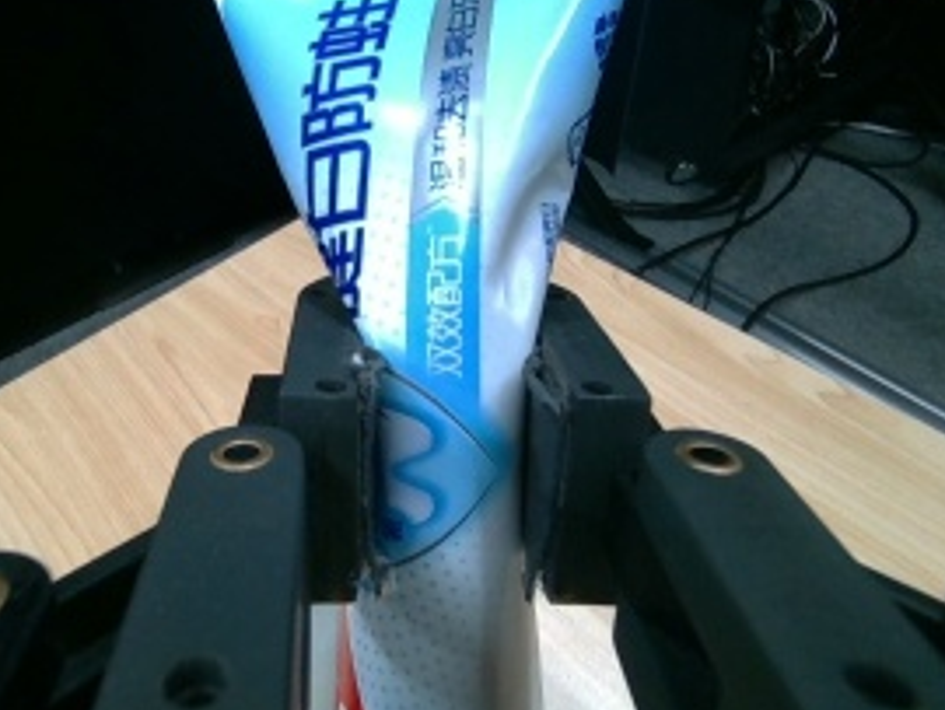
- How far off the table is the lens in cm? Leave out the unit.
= 31.1
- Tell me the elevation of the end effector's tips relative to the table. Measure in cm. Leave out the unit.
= 22.8
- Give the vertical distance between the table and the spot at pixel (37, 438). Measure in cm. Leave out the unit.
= 0.0
